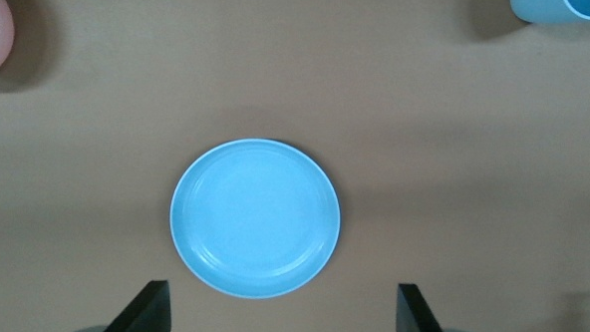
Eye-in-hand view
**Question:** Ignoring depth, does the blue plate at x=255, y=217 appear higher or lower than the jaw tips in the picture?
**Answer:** higher

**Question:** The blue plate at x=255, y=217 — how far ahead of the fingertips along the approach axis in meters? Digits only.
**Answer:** 0.304

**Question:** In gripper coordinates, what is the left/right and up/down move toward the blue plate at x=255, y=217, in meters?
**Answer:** left 0.056, down 0.056

